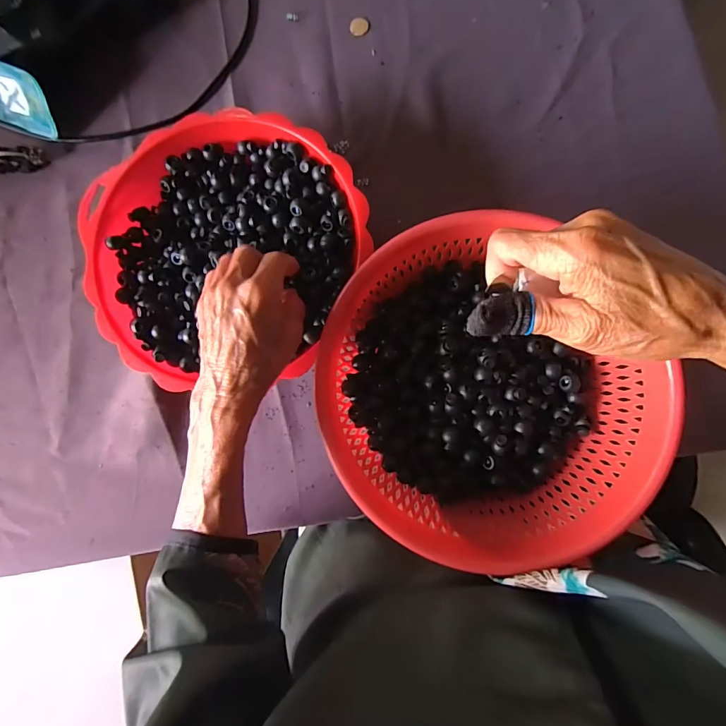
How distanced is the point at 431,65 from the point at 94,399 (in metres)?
0.49

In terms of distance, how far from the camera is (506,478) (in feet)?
1.16

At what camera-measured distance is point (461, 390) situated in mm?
337

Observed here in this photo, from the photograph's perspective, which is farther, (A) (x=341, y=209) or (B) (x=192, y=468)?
(A) (x=341, y=209)

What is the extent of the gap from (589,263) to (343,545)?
324 mm

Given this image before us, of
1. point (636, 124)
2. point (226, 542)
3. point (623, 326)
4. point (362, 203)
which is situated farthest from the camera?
point (636, 124)

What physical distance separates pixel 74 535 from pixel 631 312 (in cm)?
50.5

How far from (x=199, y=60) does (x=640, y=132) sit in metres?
0.46

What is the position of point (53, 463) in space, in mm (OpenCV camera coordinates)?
(-314, 100, 417)

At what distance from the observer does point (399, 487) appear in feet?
1.15

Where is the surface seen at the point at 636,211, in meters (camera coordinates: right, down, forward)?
(0.264, -0.148, 0.396)

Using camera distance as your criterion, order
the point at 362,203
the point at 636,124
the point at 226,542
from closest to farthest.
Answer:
the point at 226,542, the point at 362,203, the point at 636,124

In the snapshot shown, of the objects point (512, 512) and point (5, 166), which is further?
point (5, 166)

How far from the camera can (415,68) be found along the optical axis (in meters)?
0.41

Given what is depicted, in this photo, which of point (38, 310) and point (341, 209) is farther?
point (38, 310)

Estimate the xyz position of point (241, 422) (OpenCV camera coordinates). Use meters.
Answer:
(-0.083, 0.039, 0.281)

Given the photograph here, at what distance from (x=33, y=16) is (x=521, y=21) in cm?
50.3

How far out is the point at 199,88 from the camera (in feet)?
1.39

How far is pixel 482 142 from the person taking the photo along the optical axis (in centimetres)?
40.6

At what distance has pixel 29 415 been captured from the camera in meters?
0.43

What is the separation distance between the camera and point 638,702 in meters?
0.20

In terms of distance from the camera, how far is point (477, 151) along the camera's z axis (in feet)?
1.33

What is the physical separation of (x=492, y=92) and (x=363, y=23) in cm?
15.7
